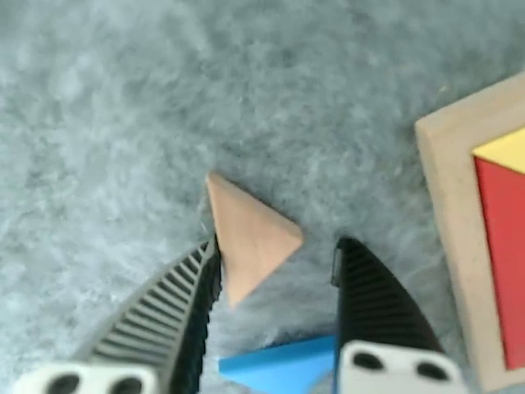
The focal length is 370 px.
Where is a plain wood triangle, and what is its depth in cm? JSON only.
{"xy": [250, 238], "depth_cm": 10.9}
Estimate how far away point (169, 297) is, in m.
0.094
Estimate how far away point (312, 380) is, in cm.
13.7
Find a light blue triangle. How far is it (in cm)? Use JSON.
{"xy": [283, 361], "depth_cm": 13.3}
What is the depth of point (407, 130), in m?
0.103
